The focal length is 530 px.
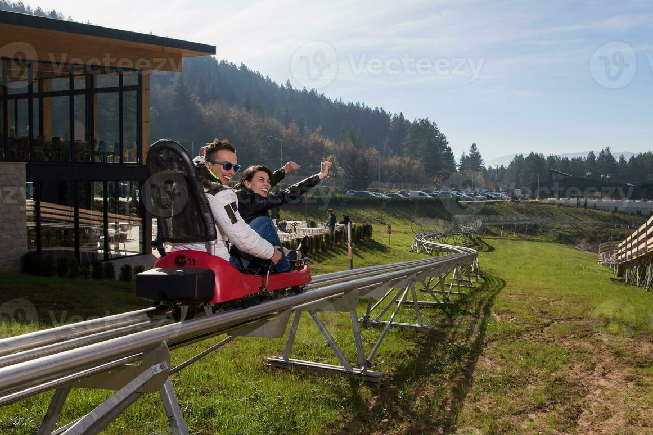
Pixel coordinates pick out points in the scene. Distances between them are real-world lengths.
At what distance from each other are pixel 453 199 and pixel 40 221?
64.5 meters

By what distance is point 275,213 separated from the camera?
142 feet

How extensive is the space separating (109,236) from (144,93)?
18.5ft

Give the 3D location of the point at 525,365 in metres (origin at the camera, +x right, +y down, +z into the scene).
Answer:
(2.51, 1.87, 6.64)

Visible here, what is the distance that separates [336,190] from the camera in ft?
248

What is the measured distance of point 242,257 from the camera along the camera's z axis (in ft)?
15.1

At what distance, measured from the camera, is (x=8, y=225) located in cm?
1659

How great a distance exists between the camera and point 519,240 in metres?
44.2

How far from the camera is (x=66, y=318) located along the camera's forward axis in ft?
29.9

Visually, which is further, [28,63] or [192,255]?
[28,63]

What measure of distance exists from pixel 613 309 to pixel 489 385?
20.4 ft

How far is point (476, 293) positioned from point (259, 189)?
9610 millimetres

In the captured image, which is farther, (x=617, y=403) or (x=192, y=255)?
(x=617, y=403)

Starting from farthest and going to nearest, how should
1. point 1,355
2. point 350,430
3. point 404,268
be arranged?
point 404,268 > point 350,430 > point 1,355

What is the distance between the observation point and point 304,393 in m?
5.43

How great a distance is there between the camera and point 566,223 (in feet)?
217

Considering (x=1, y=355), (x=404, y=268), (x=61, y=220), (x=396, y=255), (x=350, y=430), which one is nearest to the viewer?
(x=1, y=355)

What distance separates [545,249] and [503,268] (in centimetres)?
1781

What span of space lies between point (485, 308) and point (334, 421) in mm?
6756

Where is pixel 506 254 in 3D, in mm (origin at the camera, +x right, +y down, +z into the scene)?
(10611, 2204, 31014)

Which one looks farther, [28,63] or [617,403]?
[28,63]

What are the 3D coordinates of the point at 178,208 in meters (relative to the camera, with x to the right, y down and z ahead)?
(-1.04, -0.07, 3.83)

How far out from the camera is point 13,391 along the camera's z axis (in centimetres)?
277
